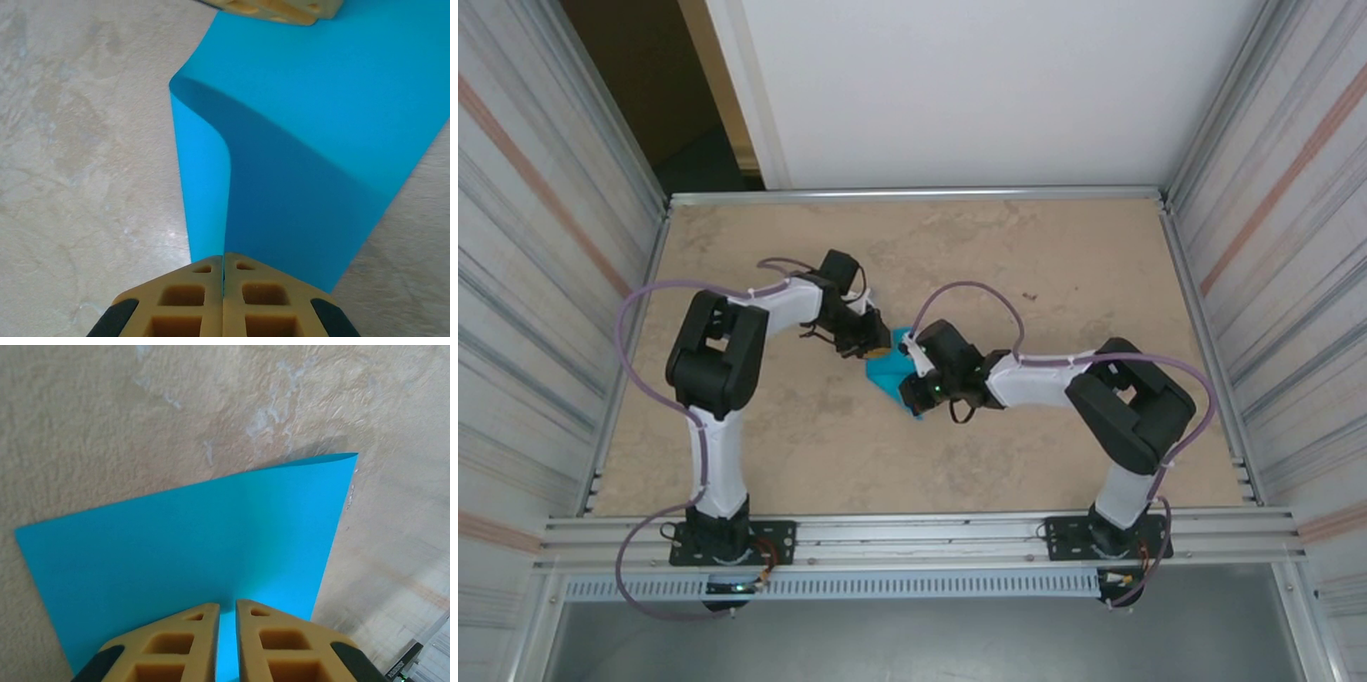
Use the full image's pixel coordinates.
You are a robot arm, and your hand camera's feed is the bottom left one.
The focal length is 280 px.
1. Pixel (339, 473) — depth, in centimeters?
approximately 9.6 centimeters
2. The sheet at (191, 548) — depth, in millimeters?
approximately 72 millimeters
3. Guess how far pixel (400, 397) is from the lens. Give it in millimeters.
approximately 105 millimeters
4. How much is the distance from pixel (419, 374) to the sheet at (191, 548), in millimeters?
approximately 111 millimeters
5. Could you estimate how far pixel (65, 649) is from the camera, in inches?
approximately 2.5 inches
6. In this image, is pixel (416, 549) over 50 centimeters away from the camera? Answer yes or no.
no
